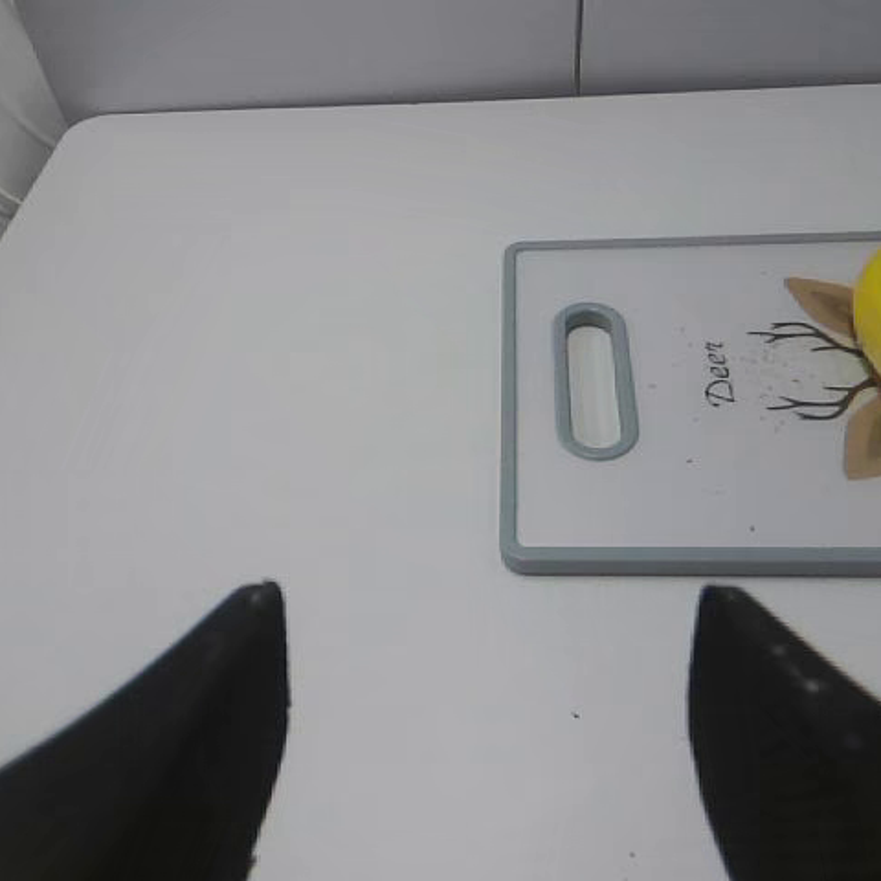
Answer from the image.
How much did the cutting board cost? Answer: The photo doesn't show a price, so I can't tell what it cost.
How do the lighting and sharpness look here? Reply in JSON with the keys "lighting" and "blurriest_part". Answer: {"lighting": "soft and fairly even", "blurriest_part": "the dark gripper fingers in the foreground"}
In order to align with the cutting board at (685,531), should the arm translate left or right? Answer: Right.
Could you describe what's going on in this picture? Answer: A white tabletop with a rounded corner fills most of the view, with a pale wall or panel behind it. On the right lies a white, grey-edged board with a handle slot, a deer design and the word "Deer", and a yellow object sits partly out of frame on top of it. Two dark gripper fingers reach in from the bottom corners.
